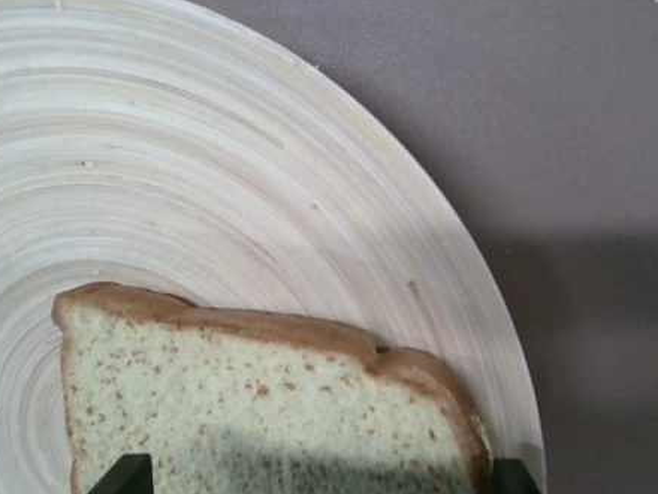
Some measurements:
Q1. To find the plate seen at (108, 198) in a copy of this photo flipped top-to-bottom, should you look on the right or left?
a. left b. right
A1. a

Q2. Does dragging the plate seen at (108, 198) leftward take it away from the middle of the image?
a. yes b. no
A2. a

